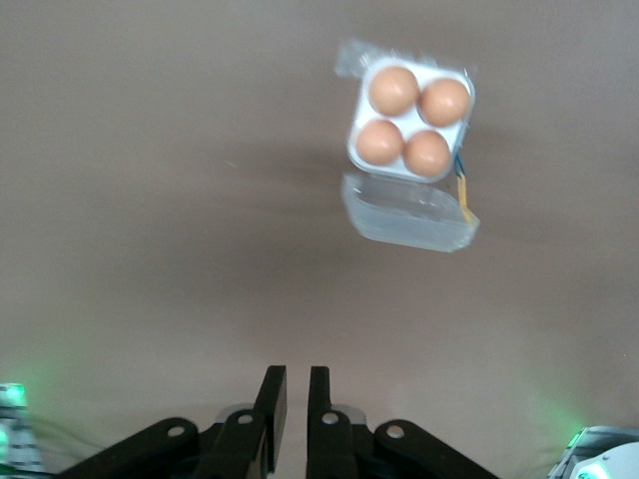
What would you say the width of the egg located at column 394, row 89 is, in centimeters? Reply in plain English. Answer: Measured across, the egg located at column 394, row 89 comes to 4.1 cm.
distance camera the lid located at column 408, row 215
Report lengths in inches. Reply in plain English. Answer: Seen from the camera, the lid located at column 408, row 215 lies at a depth of 16.6 in.
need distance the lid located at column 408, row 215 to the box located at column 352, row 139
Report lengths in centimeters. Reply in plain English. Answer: The vector from the lid located at column 408, row 215 to the box located at column 352, row 139 has a length of 10.7 cm.
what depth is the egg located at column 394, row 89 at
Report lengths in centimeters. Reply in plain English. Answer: The estimated depth of the egg located at column 394, row 89 from the camera is 32.0 cm.
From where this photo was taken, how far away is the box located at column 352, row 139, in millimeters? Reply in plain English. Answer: The depth of the box located at column 352, row 139 is 370 mm.
